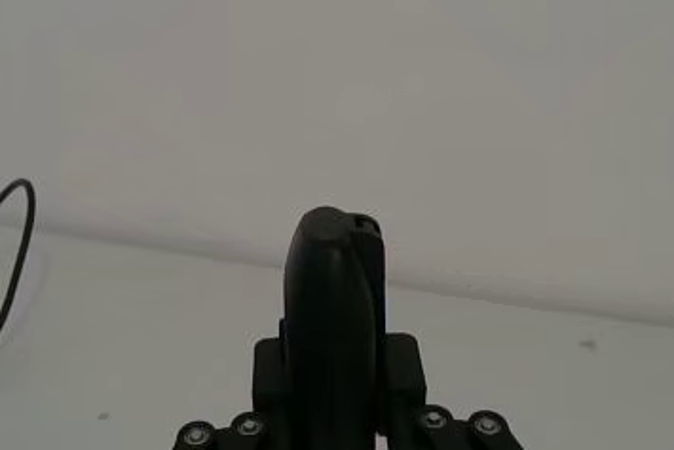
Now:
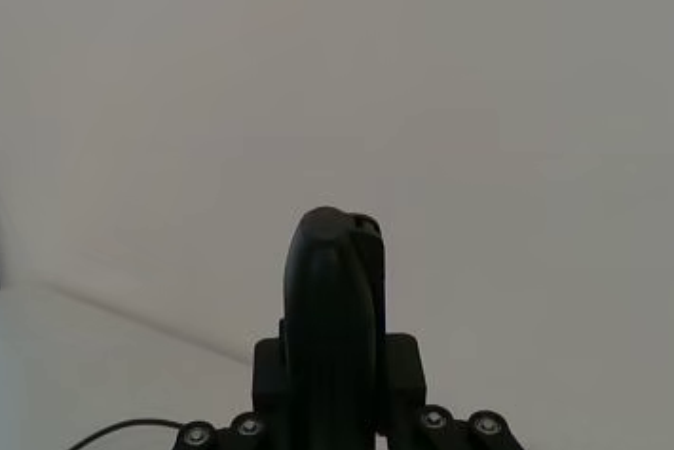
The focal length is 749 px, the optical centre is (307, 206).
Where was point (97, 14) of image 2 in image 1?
out of view
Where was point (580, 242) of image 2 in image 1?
[263, 10]
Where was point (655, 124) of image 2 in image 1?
out of view
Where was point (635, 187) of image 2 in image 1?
out of view
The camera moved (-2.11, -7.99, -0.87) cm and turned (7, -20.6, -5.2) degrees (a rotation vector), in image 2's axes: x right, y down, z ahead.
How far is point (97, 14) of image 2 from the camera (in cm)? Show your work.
Match in image 1: out of view, so can't triangulate
Depth by eye ≈ 68.4 cm
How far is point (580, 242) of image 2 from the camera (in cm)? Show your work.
Match in image 1: (263, 10)
Lens distortion: small
Without the rotation = (263, 10) rotated by (-7, 20.6, 5.2) degrees = (552, 108)
Shift in y = 108 - 242 = -134 px
Pixels from centre = 108 - 206 = -98 px
Depth = (focal length · move down - pixels from centre · move ahead) / shift = (749 · (-7.99) - (-98) · (-0.87)) / (-134) = (-5984.51 - 85.26) / (-134) = -6069.77 / (-134) = 45.3 cm
